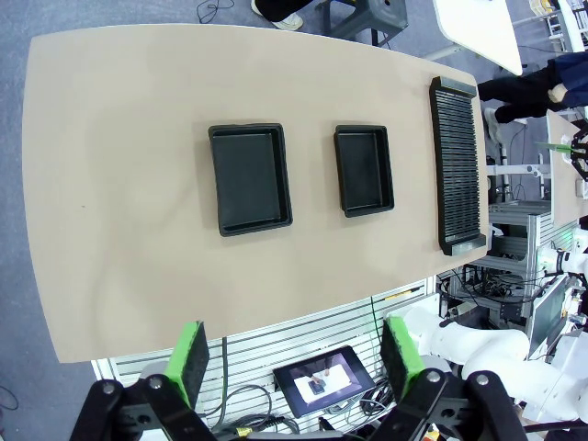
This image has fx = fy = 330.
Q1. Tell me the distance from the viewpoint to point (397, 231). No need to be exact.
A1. The depth is 31 in.

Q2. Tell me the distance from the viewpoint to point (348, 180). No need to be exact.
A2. The depth is 27 in.

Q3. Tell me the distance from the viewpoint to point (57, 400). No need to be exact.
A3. The depth is 45 in.

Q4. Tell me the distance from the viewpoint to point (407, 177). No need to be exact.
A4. The depth is 31 in.

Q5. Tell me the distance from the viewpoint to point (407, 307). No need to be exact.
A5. The depth is 39 in.

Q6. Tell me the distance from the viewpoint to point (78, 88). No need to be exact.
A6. The depth is 18 in.

